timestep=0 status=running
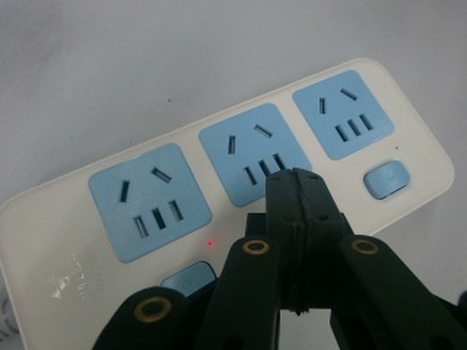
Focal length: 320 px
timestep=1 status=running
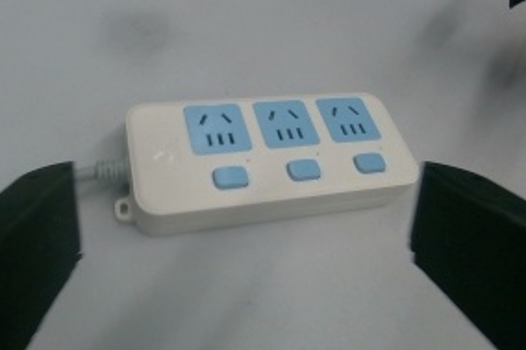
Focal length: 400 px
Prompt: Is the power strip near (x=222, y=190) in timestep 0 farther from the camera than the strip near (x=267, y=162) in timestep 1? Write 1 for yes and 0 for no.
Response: 0

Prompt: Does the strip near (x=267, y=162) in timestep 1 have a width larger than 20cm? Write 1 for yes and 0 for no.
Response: 0

